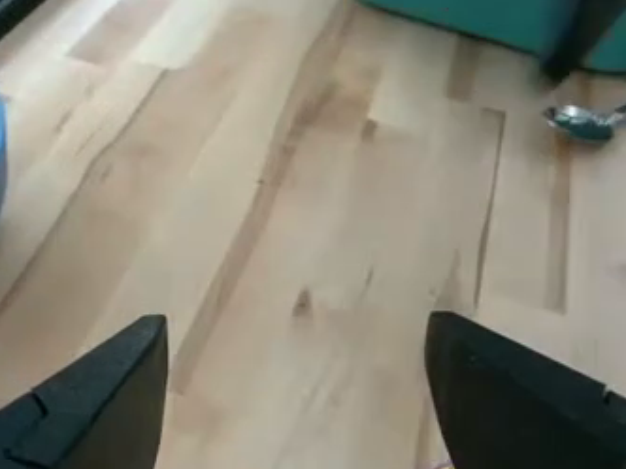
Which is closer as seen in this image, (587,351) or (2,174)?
(2,174)

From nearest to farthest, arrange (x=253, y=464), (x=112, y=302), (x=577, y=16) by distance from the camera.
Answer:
1. (x=577, y=16)
2. (x=253, y=464)
3. (x=112, y=302)

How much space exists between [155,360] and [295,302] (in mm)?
216

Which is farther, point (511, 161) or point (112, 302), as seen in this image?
point (511, 161)

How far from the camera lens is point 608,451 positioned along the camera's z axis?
6.5 cm

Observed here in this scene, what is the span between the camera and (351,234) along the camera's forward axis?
34.1 cm

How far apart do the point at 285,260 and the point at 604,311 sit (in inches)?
6.46

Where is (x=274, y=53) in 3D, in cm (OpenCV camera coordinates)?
(-2.9, -13.2, 44.5)

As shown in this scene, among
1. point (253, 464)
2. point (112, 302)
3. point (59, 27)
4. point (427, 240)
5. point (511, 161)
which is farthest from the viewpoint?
point (59, 27)

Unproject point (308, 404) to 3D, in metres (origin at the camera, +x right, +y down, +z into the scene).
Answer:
(-0.003, 0.075, 0.273)

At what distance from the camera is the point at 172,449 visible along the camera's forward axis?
0.824ft

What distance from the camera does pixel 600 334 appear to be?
319 mm

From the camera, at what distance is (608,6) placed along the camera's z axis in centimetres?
21.6

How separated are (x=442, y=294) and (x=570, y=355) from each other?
0.213ft

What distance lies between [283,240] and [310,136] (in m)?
0.088

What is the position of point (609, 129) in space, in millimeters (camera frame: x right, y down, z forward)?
(187, -67, 410)

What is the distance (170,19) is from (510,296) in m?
0.319

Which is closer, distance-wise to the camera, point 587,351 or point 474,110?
point 587,351

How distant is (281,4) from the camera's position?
0.489 meters

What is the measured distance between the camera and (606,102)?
446 millimetres

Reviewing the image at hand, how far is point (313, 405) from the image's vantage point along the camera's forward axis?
27.3 centimetres

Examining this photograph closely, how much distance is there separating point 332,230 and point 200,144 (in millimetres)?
103

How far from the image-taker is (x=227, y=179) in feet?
1.171
